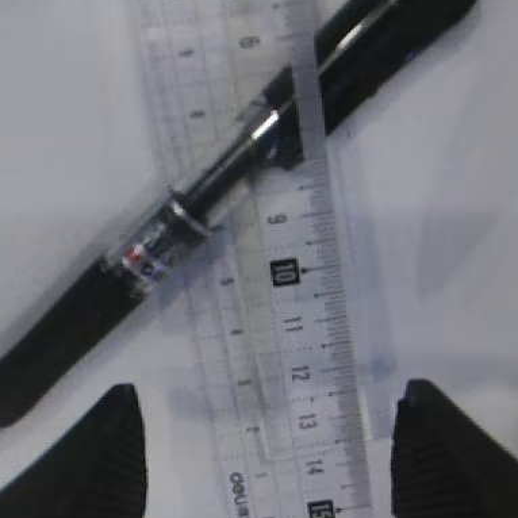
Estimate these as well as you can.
How big is the gap between the gripper tips and the ruler? (Unit: cm) A rough figure will do. Answer: 7 cm
Depth of the pen from the viewer? (Unit: cm) A rough figure will do. Answer: 11 cm
Relative to the gripper's current aim, how far over and up or down is the pen? (Unit: cm) A rough figure will do. Answer: Right 2 cm and up 7 cm
